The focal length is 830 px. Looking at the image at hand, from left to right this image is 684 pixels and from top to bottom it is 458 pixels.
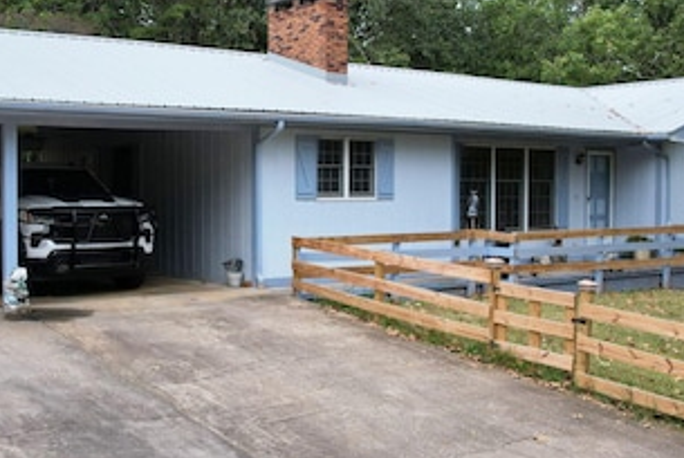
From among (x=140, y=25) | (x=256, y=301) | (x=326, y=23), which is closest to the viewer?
(x=256, y=301)

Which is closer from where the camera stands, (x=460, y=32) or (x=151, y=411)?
(x=151, y=411)

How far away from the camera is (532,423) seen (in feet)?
21.1

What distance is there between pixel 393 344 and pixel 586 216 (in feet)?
32.3

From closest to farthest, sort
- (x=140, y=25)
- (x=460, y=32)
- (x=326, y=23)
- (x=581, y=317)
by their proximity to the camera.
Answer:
(x=581, y=317), (x=326, y=23), (x=140, y=25), (x=460, y=32)

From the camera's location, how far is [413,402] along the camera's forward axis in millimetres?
6781

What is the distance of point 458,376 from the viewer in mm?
7670

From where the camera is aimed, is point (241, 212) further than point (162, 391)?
Yes

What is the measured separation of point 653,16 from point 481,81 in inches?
584

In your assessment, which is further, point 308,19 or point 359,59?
point 359,59

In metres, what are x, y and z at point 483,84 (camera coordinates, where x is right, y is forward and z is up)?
(3.17, 19.19, 3.30)

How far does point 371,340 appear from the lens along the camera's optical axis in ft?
29.3

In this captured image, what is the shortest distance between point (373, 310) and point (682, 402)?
3.93m

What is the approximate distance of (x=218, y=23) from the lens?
27.2 metres

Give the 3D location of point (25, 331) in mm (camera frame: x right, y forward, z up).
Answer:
(-3390, 8629, -1094)

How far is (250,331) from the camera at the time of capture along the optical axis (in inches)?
355

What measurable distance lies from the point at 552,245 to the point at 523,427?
31.6 ft

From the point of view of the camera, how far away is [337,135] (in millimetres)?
12850

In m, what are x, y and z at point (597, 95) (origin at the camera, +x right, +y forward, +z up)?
(6.27, 21.20, 3.32)

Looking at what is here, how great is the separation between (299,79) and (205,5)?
13.8 meters

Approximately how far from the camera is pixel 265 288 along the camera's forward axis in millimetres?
11963

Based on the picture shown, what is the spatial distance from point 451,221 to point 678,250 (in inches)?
207

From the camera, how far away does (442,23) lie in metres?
30.7
